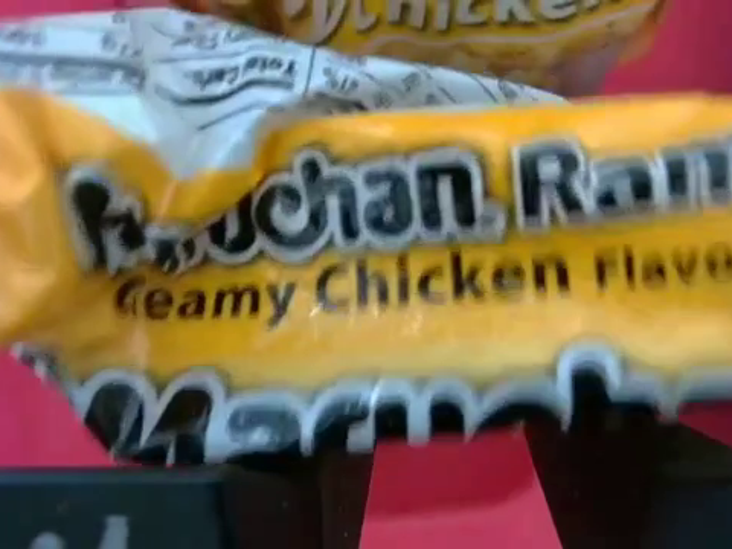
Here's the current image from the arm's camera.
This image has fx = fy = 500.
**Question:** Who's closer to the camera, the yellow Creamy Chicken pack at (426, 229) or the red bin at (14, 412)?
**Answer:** The yellow Creamy Chicken pack.

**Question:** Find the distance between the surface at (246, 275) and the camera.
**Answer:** 5.8 cm.

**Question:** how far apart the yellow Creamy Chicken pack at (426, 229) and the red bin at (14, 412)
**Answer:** 13.9 cm.

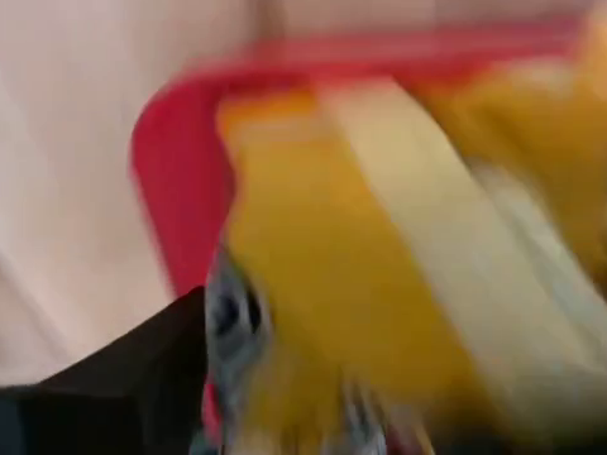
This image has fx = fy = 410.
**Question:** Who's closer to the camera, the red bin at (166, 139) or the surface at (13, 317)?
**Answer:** The red bin at (166, 139).

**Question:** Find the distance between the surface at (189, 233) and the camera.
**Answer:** 14.2 cm.

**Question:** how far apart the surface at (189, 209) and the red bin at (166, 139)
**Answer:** 2.5 cm.

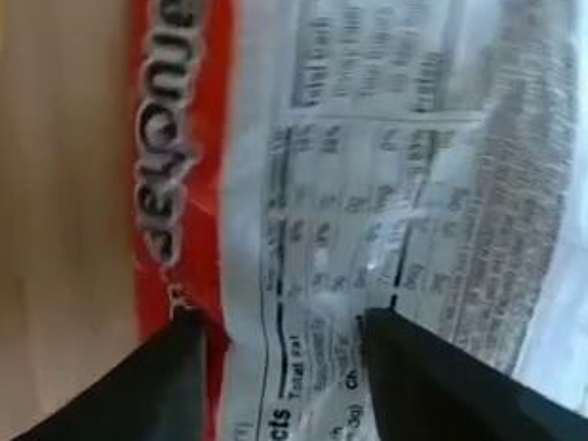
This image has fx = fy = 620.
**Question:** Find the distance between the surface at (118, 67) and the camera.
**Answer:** 10.1 cm.

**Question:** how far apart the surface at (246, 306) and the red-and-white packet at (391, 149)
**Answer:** 3.2 cm.

